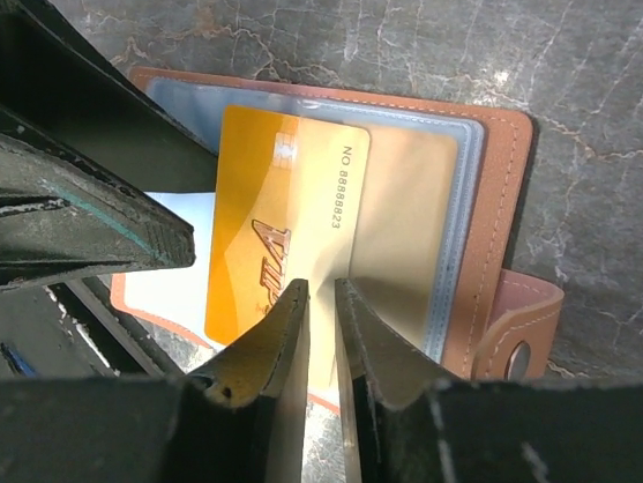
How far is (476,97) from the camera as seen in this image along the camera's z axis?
0.428ft

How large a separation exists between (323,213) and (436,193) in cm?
3.7

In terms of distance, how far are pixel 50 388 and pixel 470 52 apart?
127 millimetres

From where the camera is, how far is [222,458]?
0.140 ft

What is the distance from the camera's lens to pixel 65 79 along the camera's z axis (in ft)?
0.506

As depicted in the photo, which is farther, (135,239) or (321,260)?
(321,260)

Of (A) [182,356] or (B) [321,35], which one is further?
(A) [182,356]

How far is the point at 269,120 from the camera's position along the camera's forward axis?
0.513ft

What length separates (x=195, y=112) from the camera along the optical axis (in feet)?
0.592

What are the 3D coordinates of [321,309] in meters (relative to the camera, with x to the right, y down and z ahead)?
(0.000, 0.021, 0.158)

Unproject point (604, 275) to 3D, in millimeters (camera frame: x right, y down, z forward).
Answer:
(68, 8, 119)

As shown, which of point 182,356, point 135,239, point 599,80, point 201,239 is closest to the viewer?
point 599,80

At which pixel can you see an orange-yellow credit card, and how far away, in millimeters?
(268, 218), 162 millimeters

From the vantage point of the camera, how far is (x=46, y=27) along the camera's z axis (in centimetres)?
14.7

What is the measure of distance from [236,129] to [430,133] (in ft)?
0.215

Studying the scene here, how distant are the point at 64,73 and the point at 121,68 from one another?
0.217 feet

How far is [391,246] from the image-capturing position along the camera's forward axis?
143 mm

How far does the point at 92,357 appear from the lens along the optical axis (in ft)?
0.851
